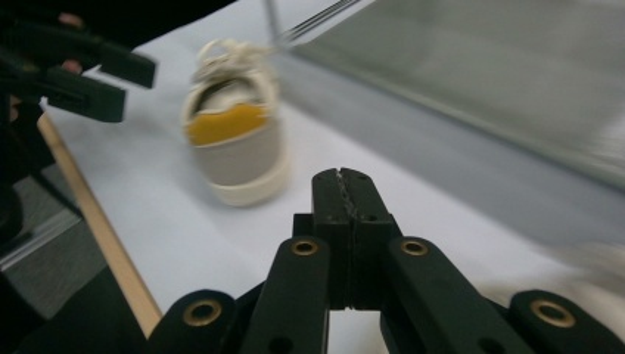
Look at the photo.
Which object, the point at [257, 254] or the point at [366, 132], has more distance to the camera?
the point at [366, 132]

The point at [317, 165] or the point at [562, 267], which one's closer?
the point at [562, 267]

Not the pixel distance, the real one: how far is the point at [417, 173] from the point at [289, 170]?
0.091 metres

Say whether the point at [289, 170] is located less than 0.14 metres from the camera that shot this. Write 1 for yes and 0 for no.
0

